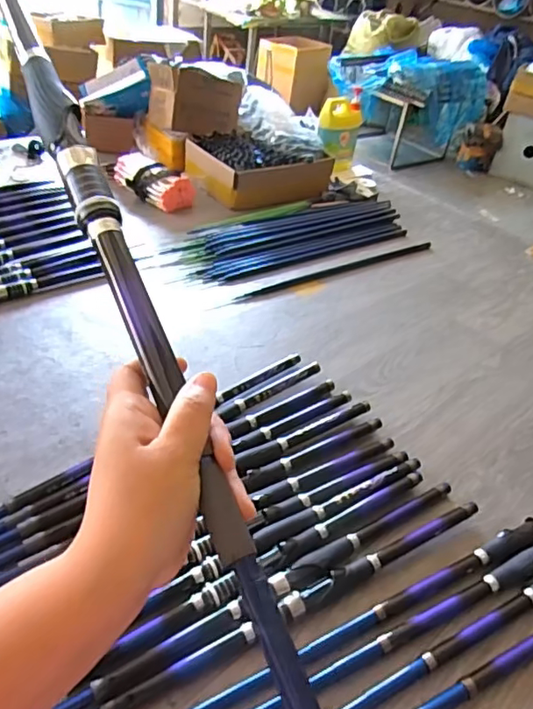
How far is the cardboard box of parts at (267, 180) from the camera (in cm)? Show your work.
Opposite edges: (185, 170), (326, 190)
Physical span ≈ 41.5 cm
Span in pixels = sqrt((326 - 185)^2 + (190 - 170)^2) = 142 px
Focal length ≈ 560 px
Depth = focal length * physical span / span in pixels = 560 * 41.5 / 142 = 163.7 cm
